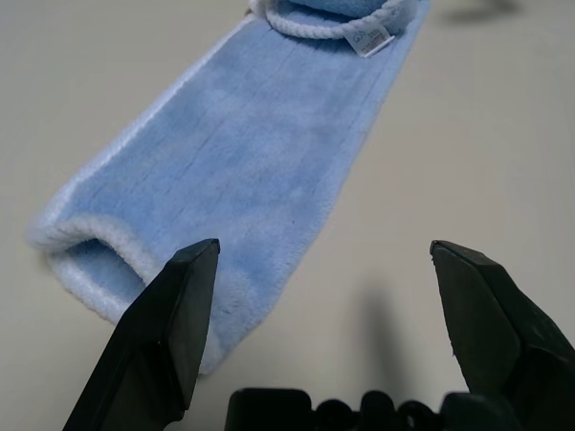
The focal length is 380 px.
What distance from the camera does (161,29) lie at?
0.29m

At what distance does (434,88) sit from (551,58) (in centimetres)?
11.7

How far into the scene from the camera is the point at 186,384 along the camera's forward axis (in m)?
0.09

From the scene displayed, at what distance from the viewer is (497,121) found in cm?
25.0

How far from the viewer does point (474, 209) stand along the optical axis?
205 mm

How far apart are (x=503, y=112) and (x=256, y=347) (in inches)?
8.91

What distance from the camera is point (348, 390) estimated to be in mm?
149

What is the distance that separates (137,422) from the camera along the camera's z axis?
74 millimetres

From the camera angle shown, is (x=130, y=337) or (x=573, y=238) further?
(x=573, y=238)

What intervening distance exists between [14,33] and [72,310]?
0.24m

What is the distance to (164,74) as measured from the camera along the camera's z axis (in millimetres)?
259

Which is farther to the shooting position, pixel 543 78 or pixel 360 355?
pixel 543 78

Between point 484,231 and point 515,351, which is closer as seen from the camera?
point 515,351

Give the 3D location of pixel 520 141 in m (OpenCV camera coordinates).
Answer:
(0.149, -0.047, 0.239)

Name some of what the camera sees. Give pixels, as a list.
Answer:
- towel (243, 173)

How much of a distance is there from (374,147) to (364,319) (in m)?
0.11

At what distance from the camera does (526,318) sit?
0.265 feet

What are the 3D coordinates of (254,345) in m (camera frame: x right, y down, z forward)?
(-0.014, 0.054, 0.157)
